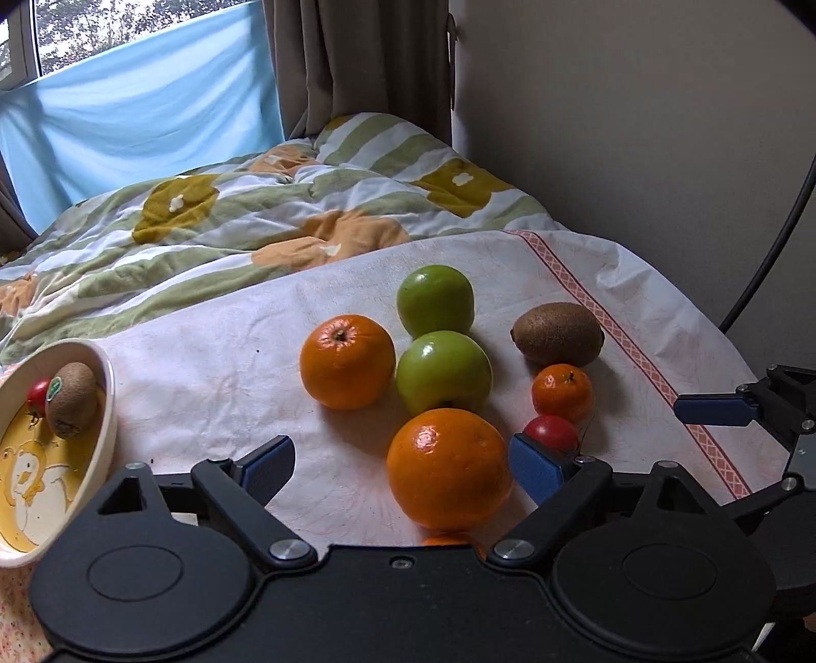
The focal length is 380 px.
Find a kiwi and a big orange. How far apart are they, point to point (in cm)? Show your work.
Kiwi: pixel (562, 332), depth ≈ 23.0 cm
Big orange: pixel (347, 357), depth ≈ 21.0 cm
Gap across the image ≈ 13.4 cm
Depth gap = 23.0 − 21.0 = 2.0 cm
Total distance = √(gap across the image² + depth gap²) = √(13.4² + 2.0²) = 13.5 cm
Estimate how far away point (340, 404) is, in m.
0.220
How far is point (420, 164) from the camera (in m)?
0.905
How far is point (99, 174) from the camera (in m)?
0.985
